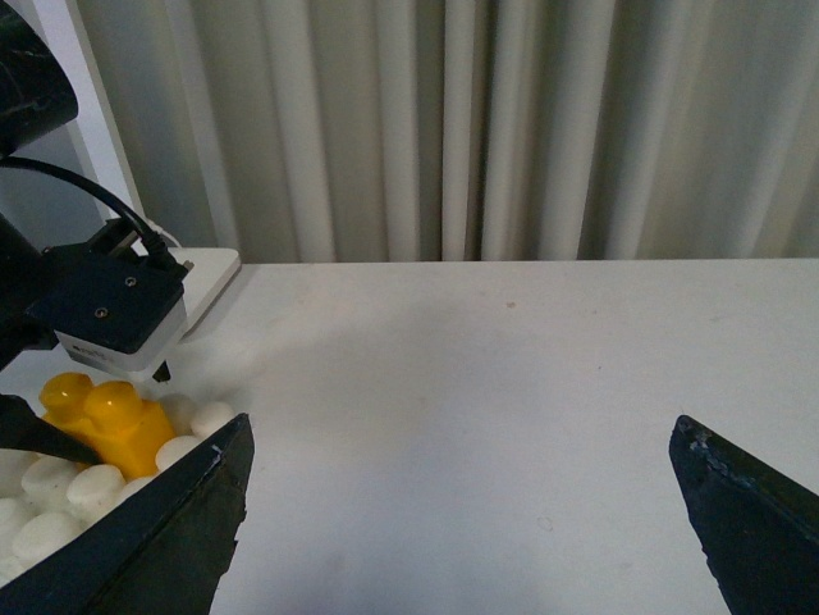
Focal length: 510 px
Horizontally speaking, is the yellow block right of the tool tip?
No.
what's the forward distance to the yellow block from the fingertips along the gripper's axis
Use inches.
The approach depth from the fingertips to the yellow block is about 4.6 in.
